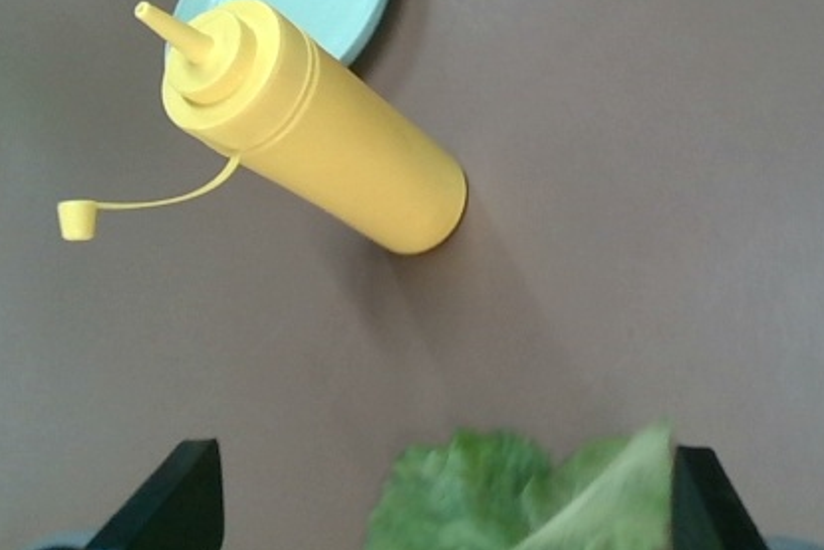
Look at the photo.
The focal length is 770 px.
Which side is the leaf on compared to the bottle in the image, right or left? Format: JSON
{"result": "right"}
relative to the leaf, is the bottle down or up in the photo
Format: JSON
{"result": "up"}
